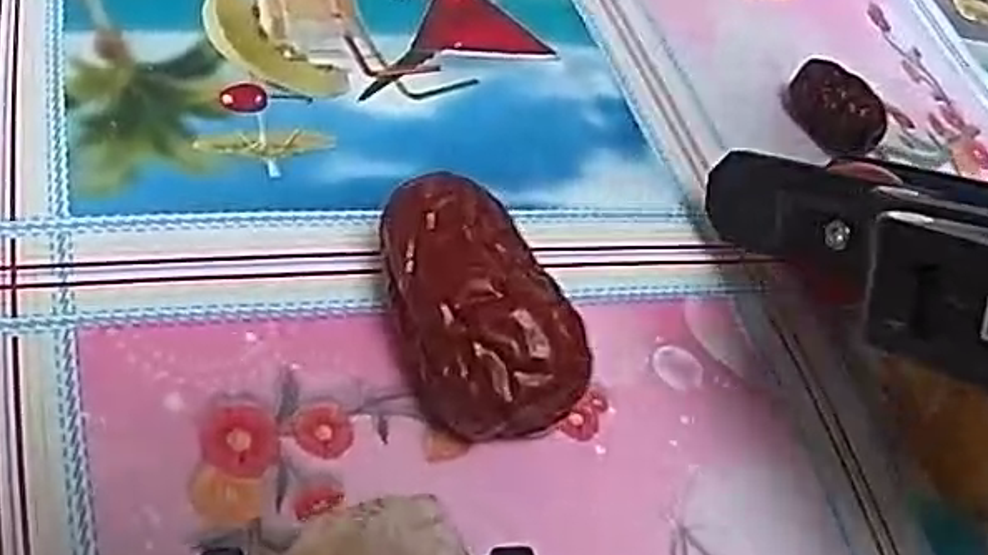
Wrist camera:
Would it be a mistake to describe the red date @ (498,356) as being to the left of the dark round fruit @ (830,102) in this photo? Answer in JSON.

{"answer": "no"}

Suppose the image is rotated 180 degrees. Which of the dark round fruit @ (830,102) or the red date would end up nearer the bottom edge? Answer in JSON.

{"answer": "the dark round fruit"}

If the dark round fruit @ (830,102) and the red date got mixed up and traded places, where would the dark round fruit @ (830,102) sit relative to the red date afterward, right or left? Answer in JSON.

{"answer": "left"}

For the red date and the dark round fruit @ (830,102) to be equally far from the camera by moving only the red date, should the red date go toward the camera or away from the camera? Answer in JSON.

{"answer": "away from the camera"}

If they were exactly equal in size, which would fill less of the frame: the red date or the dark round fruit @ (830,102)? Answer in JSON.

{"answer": "the dark round fruit"}

